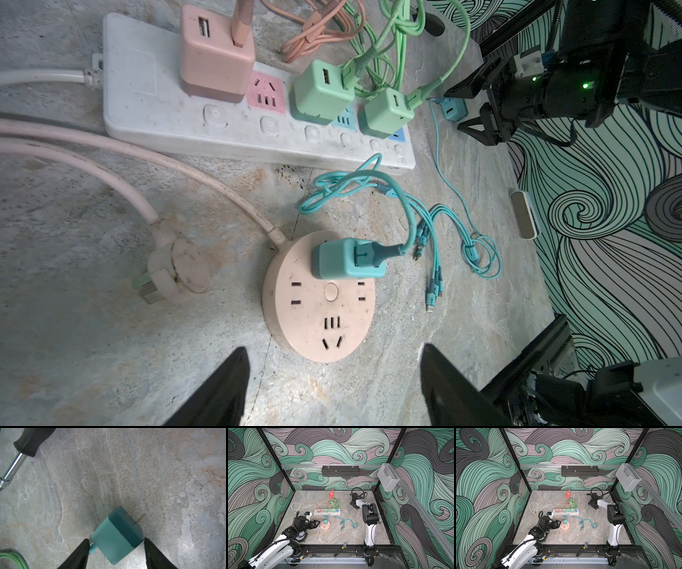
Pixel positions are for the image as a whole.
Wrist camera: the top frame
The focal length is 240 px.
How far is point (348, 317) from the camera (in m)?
0.207
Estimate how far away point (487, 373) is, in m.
0.357
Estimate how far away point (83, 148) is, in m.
0.155
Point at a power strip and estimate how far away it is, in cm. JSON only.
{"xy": [147, 111], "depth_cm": 15.3}
